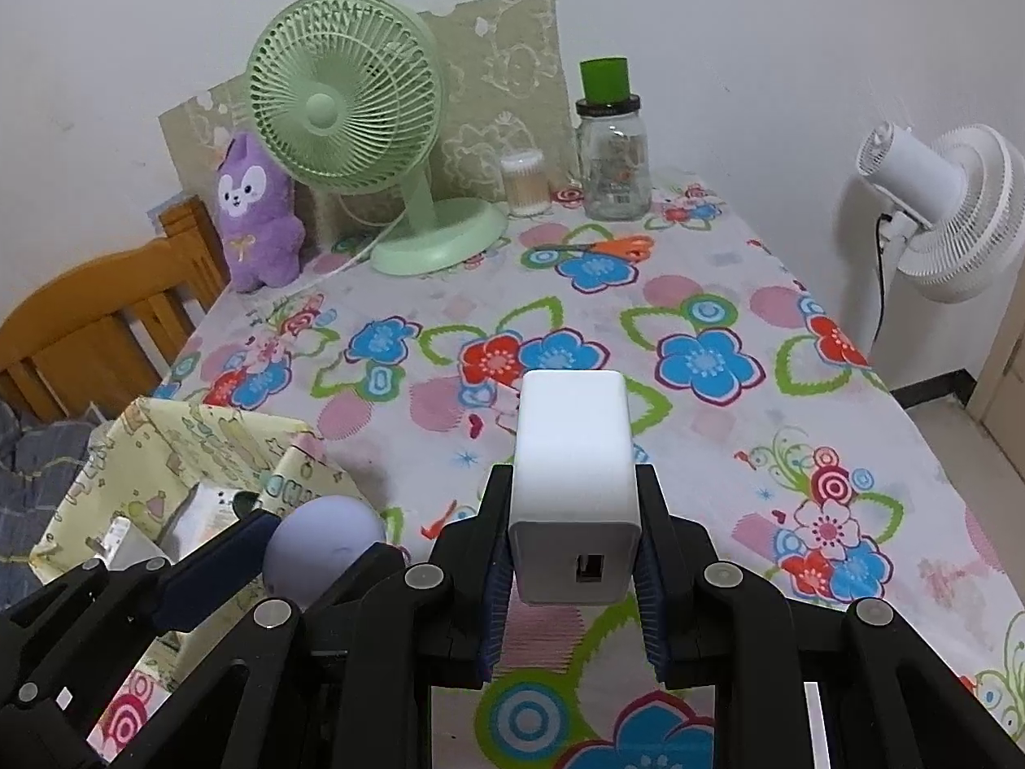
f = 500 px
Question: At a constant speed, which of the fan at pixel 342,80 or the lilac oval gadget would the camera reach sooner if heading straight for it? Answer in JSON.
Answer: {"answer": "the lilac oval gadget"}

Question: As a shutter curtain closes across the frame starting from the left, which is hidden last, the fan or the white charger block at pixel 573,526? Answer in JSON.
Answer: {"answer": "the white charger block"}

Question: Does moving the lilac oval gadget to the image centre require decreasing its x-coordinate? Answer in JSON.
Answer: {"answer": "no"}

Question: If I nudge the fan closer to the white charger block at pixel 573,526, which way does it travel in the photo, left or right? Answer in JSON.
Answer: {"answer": "right"}

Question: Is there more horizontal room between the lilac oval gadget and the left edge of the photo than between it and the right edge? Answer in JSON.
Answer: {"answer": "no"}

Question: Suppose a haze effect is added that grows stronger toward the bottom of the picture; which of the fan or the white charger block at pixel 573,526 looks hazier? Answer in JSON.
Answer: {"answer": "the white charger block"}

